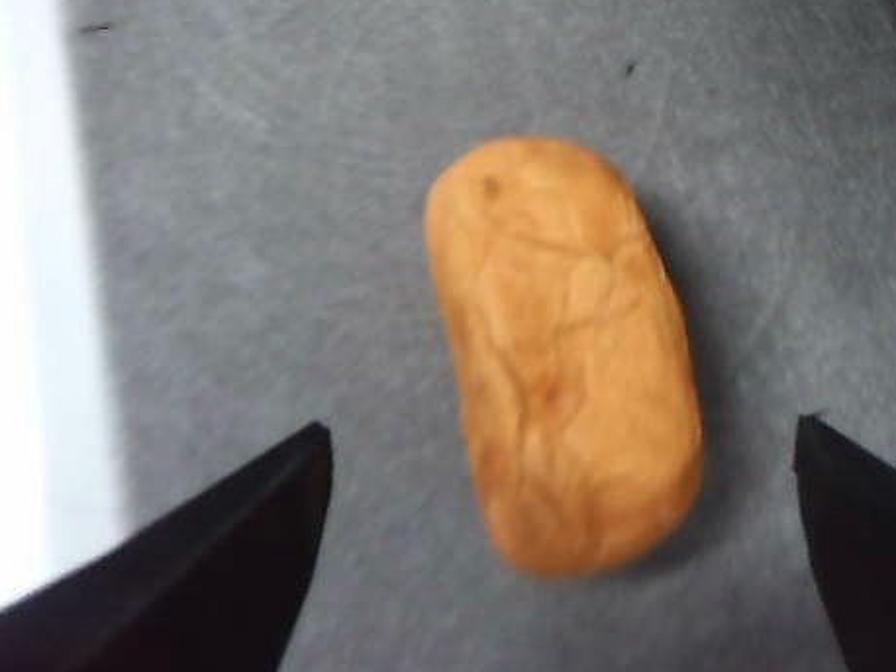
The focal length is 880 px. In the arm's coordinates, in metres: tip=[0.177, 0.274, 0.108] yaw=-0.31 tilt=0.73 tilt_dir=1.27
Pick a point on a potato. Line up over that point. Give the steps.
Potato: at (561, 314)
Spot straight below the gripper: (565, 480)
Gap right in the image ≈ -0.002 m
Gap up in the image ≈ 0.031 m
Image right, in the arm's axes = (cos(yaw), sin(yaw)) = (cos(-0.31), sin(-0.31)) = (0.952, -0.305)
Image up, in the arm's axes = (-sin(yaw), cos(yaw)) = (0.305, 0.952)
Move = gap right × image right + gap up × image up = -0.002 × (0.952, -0.305) + 0.031 × (0.305, 0.952) = (0.008, 0.030) m
New position = tip + move = (0.177, 0.274) + (0.008, 0.030) = (0.185, 0.304) m
Distance to move = √(0.008² + 0.030²) = 0.031 m
Lined up before moving (within 0.02 m)? 0.031 ≥ 0.02, so no
